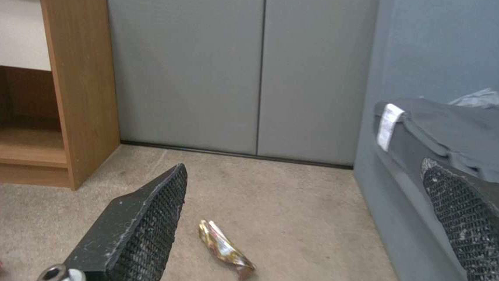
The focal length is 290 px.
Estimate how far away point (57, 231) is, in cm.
72.0
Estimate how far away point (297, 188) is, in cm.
102.0
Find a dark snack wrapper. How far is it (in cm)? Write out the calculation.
Position in the image: (224, 249)
Opposite edges: (199, 223), (249, 276)
Apparent size = √((249 − 199)² + (276 − 223)²) = 73 px
Real size ≈ 17.4 cm
Depth = focal length × real size ÷ apparent size = 290 × 17.4 ÷ 73 = 69.1 cm
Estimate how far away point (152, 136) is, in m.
1.119
